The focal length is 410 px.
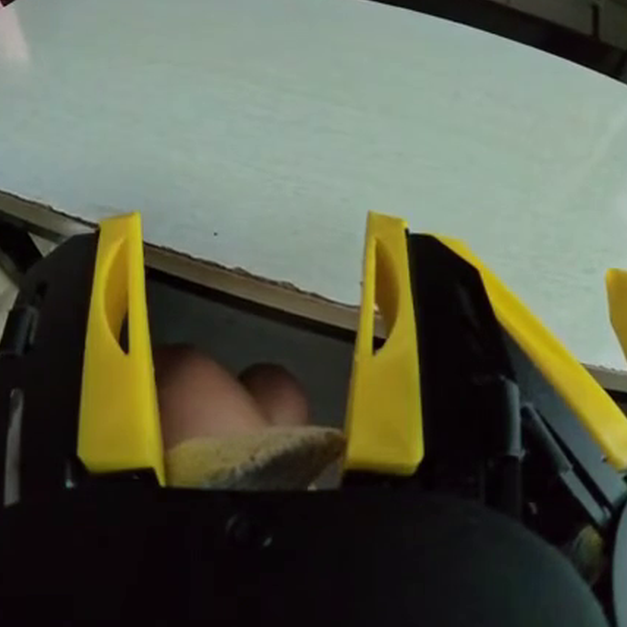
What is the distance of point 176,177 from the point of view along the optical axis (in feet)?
0.862

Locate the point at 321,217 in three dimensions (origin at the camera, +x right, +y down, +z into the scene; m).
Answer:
(0.006, -0.062, 0.263)

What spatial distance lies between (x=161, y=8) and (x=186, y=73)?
17.8cm

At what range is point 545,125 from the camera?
36.1 cm

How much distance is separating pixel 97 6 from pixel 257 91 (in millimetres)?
311

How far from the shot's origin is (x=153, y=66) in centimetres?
32.2

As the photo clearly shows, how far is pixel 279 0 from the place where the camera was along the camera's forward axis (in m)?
0.424

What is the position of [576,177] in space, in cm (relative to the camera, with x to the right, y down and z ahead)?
(24.9, -11.1, 32.6)

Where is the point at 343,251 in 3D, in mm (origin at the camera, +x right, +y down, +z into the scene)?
(19, -38, 254)

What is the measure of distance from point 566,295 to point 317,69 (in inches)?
11.79

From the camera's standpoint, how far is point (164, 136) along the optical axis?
279mm

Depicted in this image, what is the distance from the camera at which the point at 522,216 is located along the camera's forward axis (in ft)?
0.954

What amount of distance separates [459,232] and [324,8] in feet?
1.235

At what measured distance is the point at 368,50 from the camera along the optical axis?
38.1cm

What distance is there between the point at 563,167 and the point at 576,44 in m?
1.189

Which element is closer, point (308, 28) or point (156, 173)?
point (156, 173)

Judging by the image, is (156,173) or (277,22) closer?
(156,173)

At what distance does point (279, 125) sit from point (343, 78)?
0.105m

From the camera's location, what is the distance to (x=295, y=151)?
0.951 feet

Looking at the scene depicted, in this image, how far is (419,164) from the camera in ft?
0.989

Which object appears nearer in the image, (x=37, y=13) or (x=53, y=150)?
(x=53, y=150)
